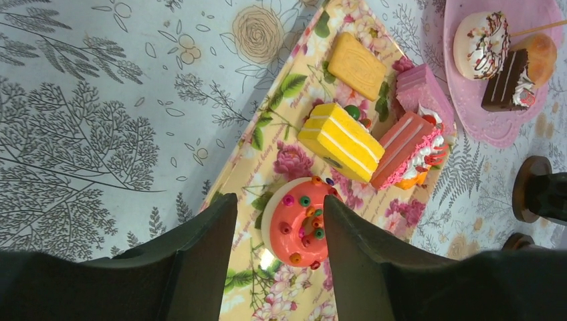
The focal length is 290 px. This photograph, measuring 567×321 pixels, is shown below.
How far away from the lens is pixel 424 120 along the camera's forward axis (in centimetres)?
23.7

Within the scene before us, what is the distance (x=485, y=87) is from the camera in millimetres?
352

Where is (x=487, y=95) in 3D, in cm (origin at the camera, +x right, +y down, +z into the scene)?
(24.9, -8.4, 35.0)

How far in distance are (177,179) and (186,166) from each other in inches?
0.41

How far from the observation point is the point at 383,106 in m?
0.267

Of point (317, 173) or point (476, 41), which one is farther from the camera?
point (476, 41)

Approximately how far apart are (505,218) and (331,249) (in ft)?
1.477

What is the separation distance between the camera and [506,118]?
14.88 inches

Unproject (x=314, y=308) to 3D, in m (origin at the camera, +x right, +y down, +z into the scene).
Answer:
(0.027, 0.131, 0.260)

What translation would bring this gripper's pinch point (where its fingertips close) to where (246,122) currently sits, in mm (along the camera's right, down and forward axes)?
(-26, -49, 58)

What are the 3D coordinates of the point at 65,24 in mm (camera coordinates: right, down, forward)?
(-116, -73, 150)

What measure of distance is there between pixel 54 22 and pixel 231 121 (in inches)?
4.24

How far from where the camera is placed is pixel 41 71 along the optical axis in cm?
14.8

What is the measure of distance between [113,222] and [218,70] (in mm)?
117

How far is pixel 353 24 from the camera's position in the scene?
238 mm

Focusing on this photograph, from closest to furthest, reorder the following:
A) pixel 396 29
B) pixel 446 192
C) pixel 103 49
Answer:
pixel 103 49
pixel 396 29
pixel 446 192

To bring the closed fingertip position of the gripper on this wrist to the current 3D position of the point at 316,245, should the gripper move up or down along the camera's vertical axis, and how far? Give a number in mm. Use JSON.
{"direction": "down", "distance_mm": 41}

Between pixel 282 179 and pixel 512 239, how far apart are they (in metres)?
0.439

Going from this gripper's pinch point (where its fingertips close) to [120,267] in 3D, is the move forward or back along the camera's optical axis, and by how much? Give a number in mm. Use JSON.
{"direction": "back", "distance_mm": 104}

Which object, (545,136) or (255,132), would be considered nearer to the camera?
(255,132)

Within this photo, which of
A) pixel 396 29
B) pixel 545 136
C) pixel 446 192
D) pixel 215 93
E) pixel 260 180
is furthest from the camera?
pixel 545 136

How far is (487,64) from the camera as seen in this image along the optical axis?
291 millimetres

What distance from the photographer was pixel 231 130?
202 millimetres

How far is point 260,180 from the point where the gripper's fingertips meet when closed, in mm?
68

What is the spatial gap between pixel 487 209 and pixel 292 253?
13.76 inches

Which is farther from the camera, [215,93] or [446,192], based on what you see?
[446,192]

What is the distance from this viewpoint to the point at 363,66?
238mm
